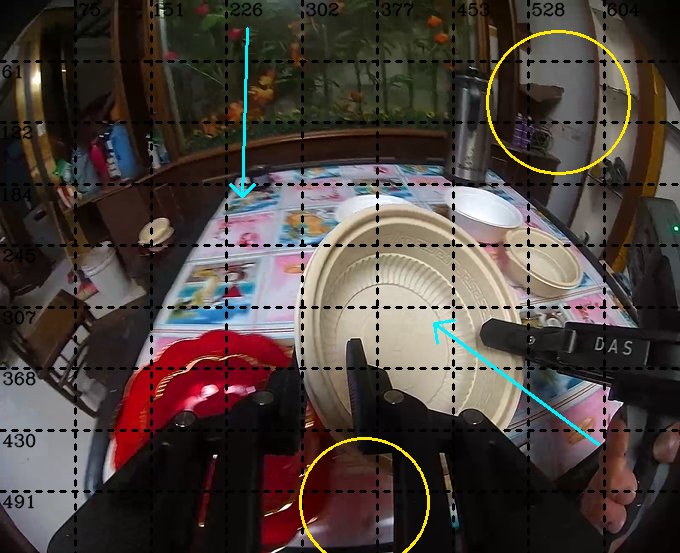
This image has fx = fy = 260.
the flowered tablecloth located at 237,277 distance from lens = 36.8 cm
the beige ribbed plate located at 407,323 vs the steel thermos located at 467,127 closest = the beige ribbed plate
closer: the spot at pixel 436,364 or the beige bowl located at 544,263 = the spot at pixel 436,364
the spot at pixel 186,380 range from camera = 21.5 cm
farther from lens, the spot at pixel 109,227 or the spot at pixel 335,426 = the spot at pixel 109,227
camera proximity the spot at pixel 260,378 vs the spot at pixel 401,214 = the spot at pixel 401,214
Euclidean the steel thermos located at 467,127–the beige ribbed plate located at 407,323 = 57.3 cm
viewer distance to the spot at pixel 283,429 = 6.8 cm
